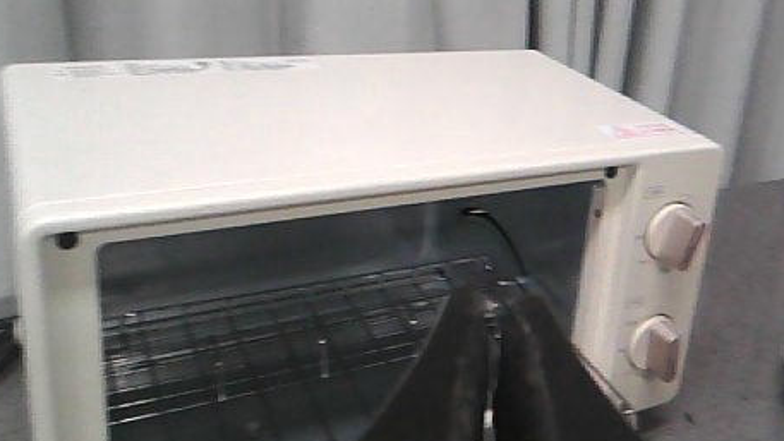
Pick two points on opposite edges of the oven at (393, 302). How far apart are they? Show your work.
Real size ≈ 34.5 cm
Edges: (20, 316), (697, 292)
Apparent size = √((697 − 20)² + (316 − 292)²) = 677 px
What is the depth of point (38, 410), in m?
0.344
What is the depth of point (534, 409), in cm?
8.3
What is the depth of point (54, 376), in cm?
34.4
